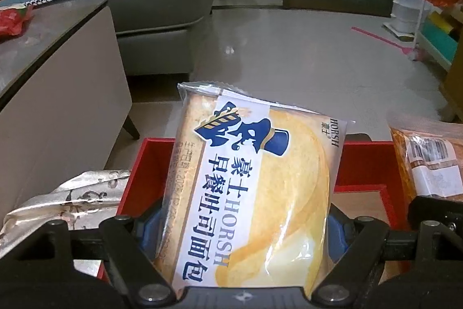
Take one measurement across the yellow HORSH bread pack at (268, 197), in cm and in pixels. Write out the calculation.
Actual size ≈ 7.1 cm
Endpoints: (166, 183), (328, 206)
Size in the image = sqrt((328 - 166)^2 + (206 - 183)^2) = 164 px
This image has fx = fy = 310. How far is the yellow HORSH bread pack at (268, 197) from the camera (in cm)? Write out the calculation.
Depth = focal length * actual size / size in the image = 310 * 7.1 / 164 = 13.4 cm
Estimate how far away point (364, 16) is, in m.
1.59
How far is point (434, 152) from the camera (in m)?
0.15
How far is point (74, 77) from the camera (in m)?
0.46
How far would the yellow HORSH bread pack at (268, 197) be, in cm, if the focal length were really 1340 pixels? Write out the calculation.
Depth = focal length * actual size / size in the image = 1340 * 7.1 / 164 = 58.0 cm
